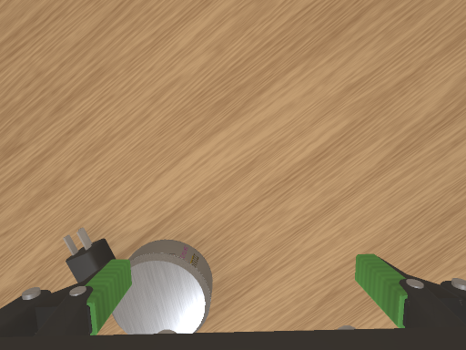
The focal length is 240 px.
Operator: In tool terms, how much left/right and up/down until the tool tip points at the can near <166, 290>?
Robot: Left 0.058 meters, down 0.064 meters
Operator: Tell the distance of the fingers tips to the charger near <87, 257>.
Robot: 0.158 meters
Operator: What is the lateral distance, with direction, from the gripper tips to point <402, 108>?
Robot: Right 0.144 meters
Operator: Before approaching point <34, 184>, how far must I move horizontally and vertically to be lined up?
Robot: Left 0.183 meters, up 0.017 meters
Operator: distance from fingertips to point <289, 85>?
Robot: 0.161 meters
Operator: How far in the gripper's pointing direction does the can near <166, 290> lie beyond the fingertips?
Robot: 0.084 meters
